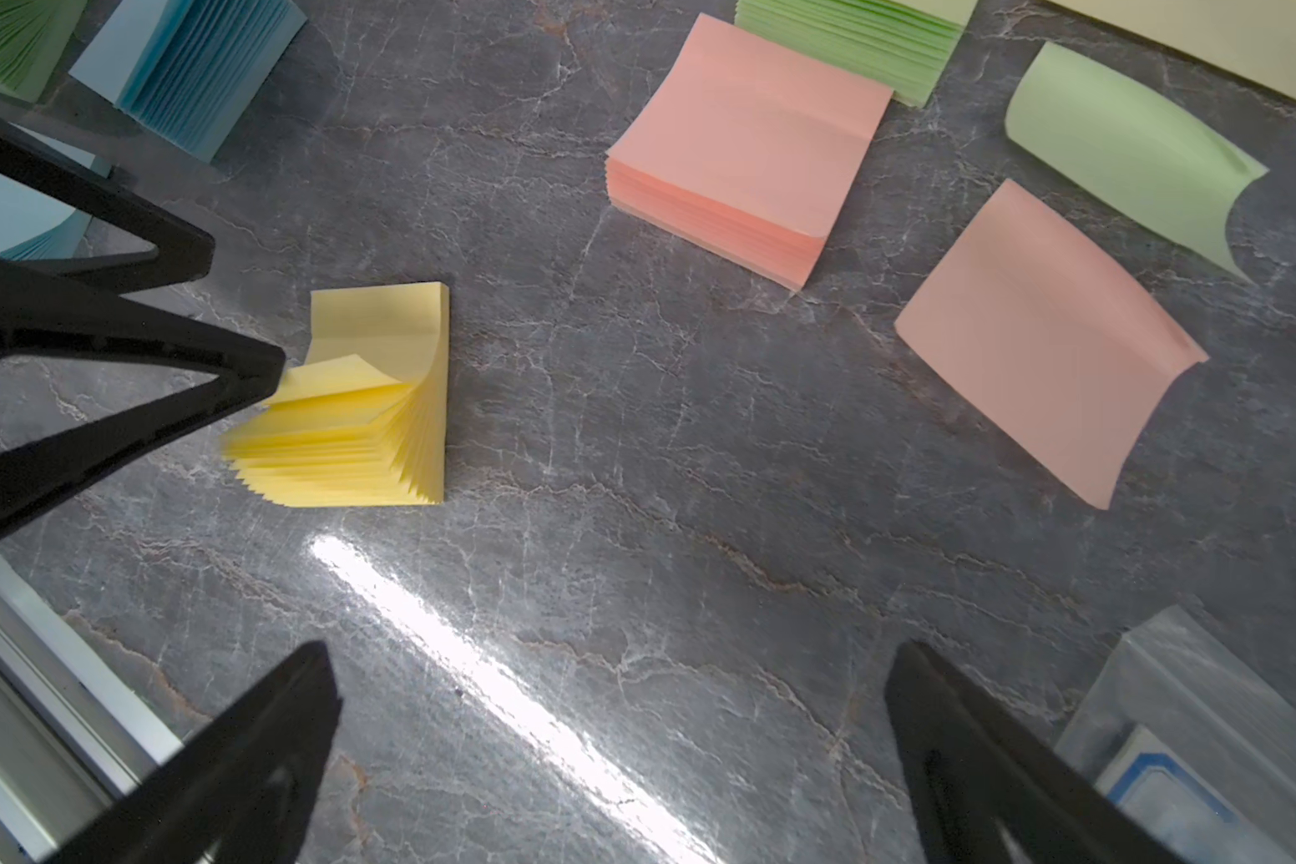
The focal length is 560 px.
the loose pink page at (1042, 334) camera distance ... 0.185 m
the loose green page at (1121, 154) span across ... 0.040 m
